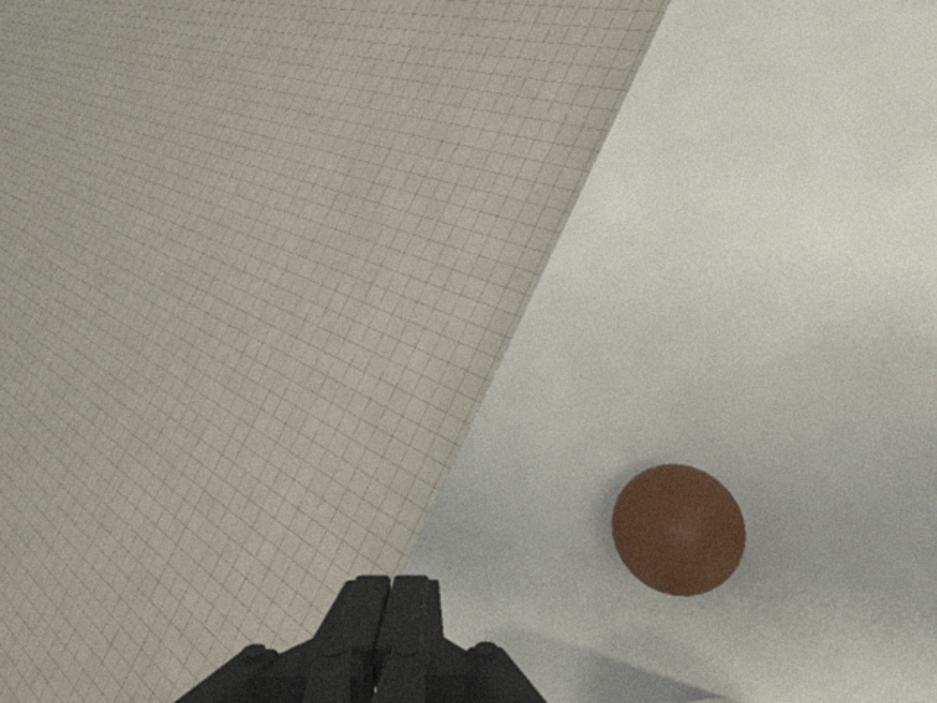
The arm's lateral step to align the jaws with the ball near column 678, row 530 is 12.1 centimeters to the right.
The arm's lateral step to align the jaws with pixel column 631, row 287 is 13.0 centimeters to the right.
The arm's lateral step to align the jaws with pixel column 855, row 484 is 22.3 centimeters to the right.
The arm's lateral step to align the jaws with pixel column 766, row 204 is 20.7 centimeters to the right.
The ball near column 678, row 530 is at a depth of 29.6 centimeters.
